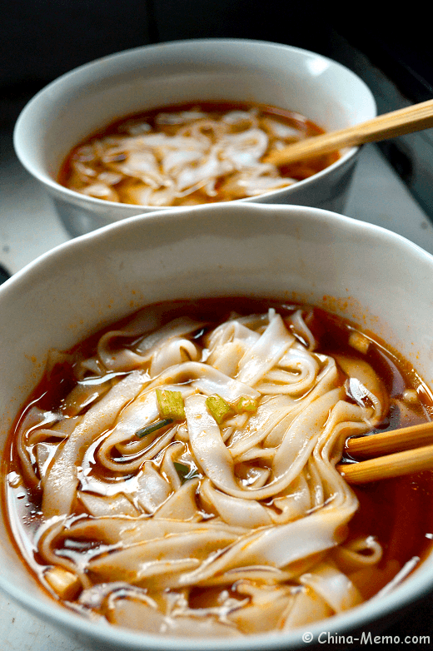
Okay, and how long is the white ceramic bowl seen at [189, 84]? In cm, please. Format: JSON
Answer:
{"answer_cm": 17.2}
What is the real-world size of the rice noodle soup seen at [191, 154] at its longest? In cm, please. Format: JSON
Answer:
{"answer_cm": 13.2}
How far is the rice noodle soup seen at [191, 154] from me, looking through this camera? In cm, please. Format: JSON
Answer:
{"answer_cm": 42.4}
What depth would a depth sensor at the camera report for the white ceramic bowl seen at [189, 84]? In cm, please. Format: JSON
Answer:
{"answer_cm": 45.4}
